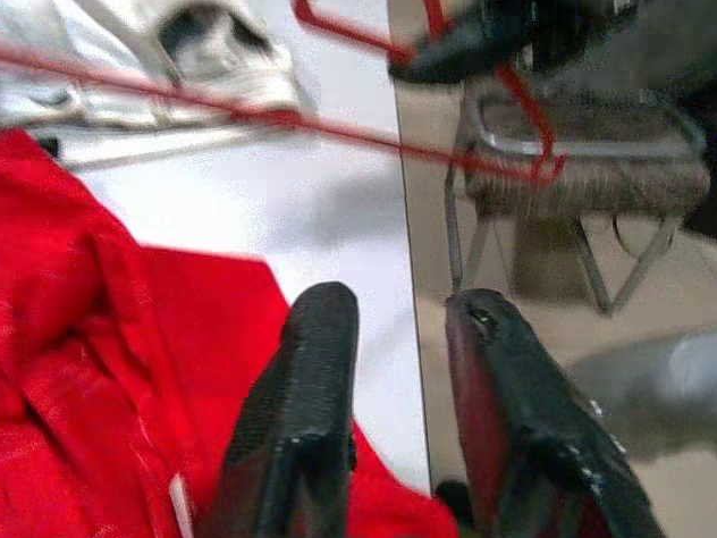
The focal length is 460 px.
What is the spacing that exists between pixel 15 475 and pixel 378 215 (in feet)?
0.77

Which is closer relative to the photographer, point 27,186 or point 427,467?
point 427,467

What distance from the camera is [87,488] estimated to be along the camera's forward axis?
175mm

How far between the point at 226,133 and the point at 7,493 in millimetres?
291

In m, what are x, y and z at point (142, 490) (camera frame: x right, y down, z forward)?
(-0.086, 0.089, 0.182)

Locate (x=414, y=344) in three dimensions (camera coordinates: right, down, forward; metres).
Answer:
(0.031, 0.041, 0.252)

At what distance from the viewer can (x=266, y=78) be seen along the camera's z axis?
37.5 centimetres

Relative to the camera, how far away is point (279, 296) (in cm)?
27.6

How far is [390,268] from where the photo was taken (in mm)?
289

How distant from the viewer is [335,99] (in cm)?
42.0

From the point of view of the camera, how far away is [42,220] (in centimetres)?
29.5

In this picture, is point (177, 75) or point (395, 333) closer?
point (395, 333)

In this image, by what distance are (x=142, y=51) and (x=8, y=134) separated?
0.426 feet

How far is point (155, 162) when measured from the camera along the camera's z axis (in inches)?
14.40

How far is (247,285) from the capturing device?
27.1 cm

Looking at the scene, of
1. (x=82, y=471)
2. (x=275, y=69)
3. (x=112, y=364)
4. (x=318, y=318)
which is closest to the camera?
(x=318, y=318)

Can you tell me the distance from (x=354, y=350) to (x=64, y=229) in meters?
0.29

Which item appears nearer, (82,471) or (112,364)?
(82,471)

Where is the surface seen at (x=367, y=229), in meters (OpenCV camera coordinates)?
(0.006, -0.026, 0.311)

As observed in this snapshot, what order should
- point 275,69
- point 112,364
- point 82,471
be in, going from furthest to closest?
1. point 275,69
2. point 112,364
3. point 82,471

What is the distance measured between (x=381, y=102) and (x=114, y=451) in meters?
0.34

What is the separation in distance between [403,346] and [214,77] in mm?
288

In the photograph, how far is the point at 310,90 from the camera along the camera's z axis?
432mm
